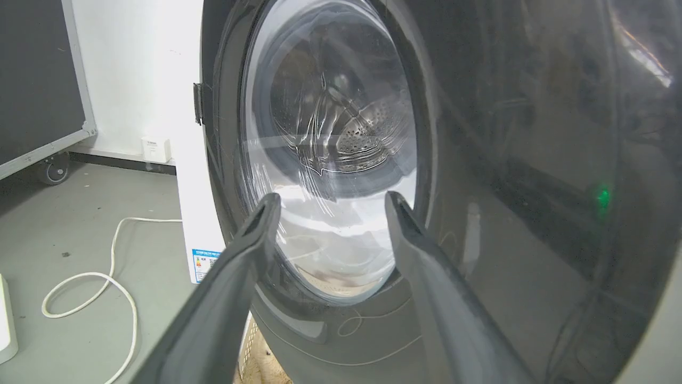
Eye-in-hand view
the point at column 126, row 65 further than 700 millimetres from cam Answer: Yes
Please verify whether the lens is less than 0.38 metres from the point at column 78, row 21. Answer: No
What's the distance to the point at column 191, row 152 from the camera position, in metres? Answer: 0.457
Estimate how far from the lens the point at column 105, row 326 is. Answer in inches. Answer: 20.6
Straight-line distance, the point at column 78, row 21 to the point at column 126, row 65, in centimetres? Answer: 19.0
